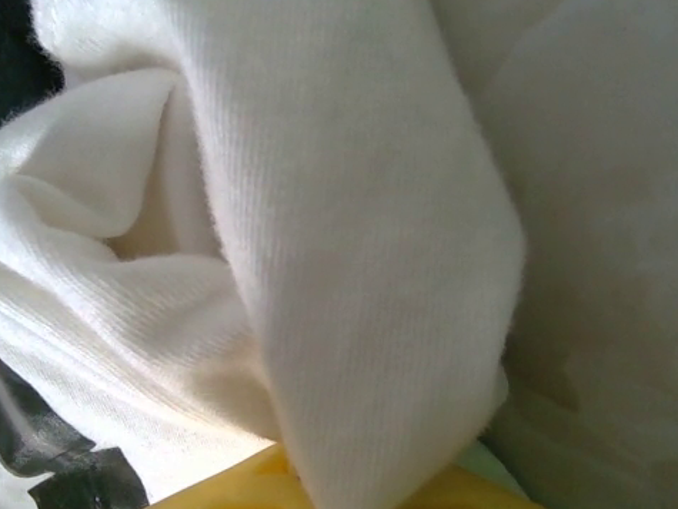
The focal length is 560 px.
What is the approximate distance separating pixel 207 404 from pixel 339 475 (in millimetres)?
22

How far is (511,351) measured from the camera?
0.090 metres

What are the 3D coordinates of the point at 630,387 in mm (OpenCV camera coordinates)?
(38, 17, 73)

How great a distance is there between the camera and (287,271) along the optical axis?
6.7 cm

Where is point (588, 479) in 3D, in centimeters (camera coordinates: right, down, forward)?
(3.7, 3.3, 8.2)

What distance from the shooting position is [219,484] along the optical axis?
7.5cm

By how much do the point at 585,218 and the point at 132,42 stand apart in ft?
0.232

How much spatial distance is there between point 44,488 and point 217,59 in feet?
0.399

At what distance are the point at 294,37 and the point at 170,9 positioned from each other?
0.018m

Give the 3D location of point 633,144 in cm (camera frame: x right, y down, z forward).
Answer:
(3.4, -1.3, 6.4)

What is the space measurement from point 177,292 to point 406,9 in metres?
0.049

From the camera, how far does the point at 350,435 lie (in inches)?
2.59

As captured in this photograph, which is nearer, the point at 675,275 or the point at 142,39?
the point at 675,275

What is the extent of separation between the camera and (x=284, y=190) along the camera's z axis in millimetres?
67

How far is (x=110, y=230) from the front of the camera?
0.086 metres

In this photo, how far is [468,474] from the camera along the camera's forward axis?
0.078 m

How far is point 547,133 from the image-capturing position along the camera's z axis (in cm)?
7.4

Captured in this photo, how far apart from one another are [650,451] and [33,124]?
3.96 inches

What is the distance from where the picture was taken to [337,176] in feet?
0.223
